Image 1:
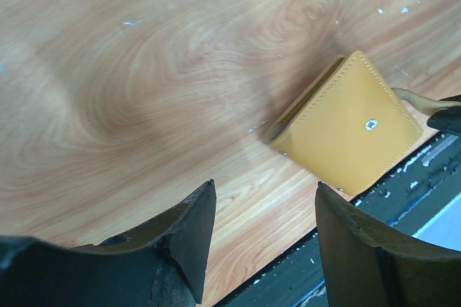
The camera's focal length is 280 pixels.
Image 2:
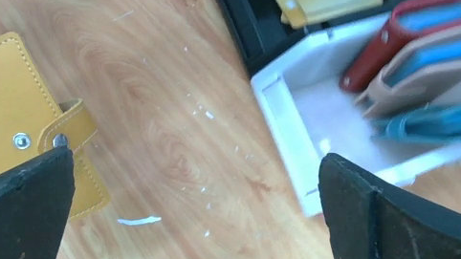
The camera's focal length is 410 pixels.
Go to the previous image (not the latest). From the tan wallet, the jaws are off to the left as seen in the photo.
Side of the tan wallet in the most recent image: left.
